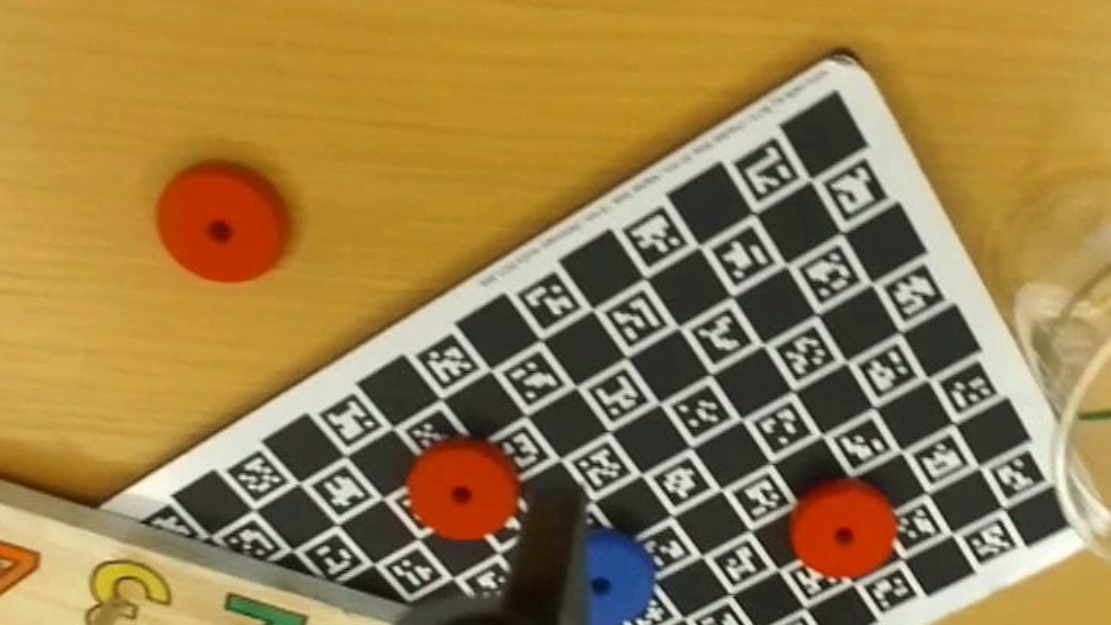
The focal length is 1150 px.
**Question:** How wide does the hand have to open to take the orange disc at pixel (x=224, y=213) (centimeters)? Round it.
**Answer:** 4 centimeters

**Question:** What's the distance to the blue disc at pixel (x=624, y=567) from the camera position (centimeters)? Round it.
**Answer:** 40 centimeters

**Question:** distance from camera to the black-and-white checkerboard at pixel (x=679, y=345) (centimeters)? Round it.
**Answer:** 37 centimeters

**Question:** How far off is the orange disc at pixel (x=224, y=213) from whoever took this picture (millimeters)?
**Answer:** 341 millimeters

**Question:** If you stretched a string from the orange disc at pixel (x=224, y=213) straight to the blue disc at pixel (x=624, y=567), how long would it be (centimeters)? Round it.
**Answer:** 17 centimeters

